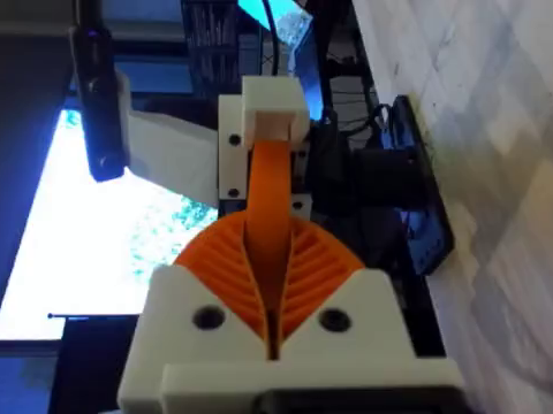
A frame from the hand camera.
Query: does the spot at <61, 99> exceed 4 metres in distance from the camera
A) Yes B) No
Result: B)
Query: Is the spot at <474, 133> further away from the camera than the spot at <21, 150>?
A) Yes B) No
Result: B)
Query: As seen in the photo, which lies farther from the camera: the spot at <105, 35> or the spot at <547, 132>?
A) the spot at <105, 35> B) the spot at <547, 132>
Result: A)
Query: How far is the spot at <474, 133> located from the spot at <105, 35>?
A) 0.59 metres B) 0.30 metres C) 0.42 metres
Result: B)
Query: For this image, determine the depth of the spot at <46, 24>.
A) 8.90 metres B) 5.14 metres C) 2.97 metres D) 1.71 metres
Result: C)
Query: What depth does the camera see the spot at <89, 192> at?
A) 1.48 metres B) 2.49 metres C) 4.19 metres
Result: B)
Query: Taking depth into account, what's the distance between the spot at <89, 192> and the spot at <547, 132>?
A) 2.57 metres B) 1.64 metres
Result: A)
